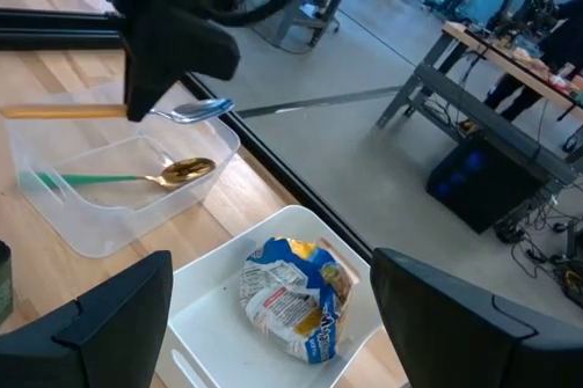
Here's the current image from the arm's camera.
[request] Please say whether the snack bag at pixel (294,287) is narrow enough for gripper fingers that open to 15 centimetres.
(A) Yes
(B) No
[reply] A
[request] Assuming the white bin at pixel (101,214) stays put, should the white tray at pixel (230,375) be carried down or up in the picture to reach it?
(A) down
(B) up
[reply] B
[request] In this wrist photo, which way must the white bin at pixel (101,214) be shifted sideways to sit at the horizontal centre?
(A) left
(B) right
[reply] B
